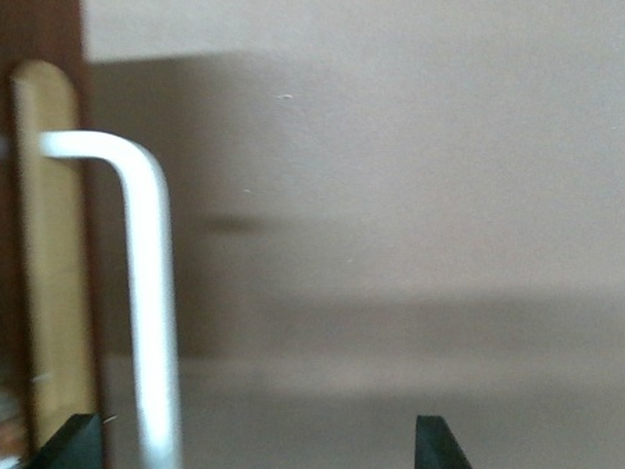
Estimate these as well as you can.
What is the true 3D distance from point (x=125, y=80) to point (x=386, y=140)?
15.1 centimetres
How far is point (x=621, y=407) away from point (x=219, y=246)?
24.0 centimetres
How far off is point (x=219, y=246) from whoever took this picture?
30.5 centimetres
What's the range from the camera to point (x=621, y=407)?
30.0 centimetres
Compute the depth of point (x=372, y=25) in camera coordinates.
28.7 centimetres
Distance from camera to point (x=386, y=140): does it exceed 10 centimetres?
yes
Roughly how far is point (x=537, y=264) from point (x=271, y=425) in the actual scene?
17.5 centimetres
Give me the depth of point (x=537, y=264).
29.5 centimetres
